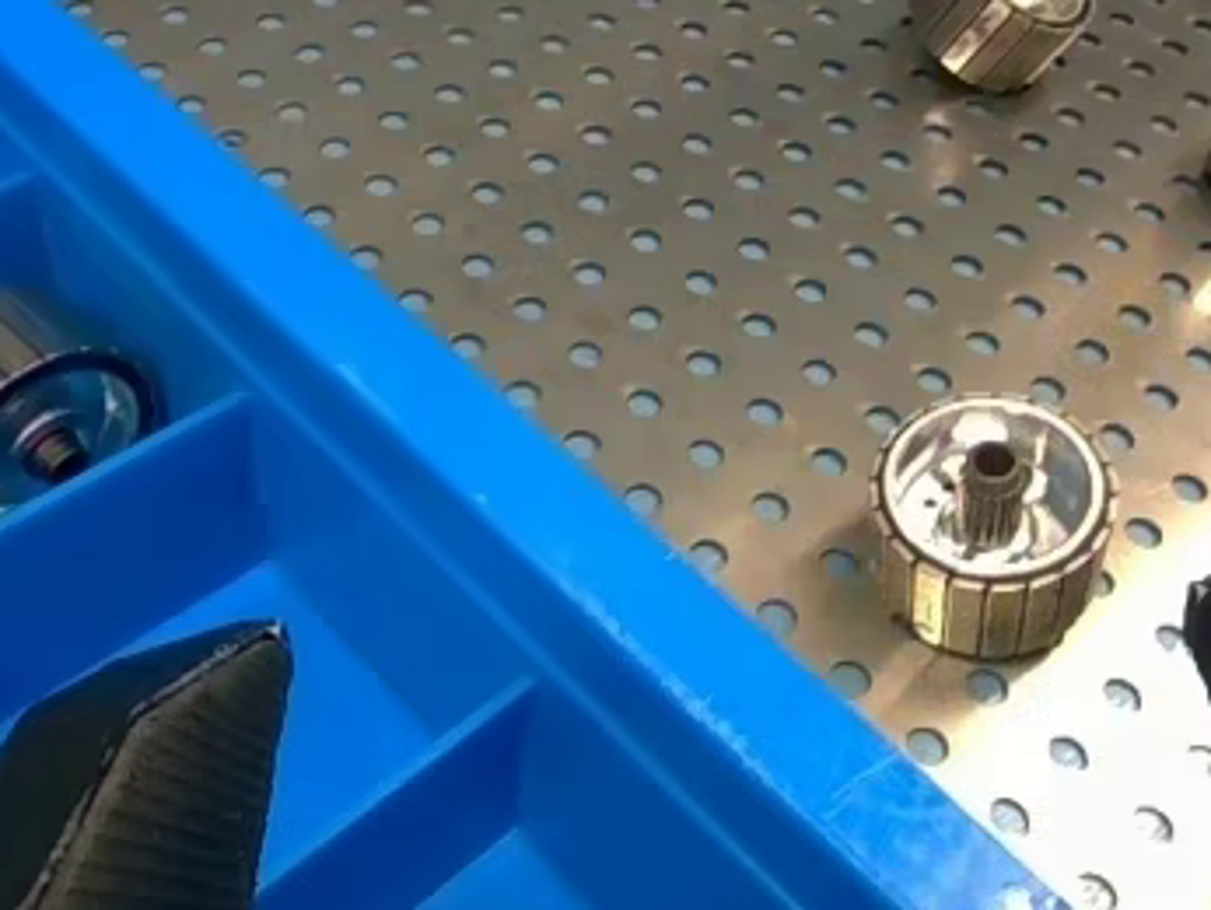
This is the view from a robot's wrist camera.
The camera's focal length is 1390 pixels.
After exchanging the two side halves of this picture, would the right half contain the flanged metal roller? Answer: No
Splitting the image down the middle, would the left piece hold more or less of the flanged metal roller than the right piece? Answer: Less
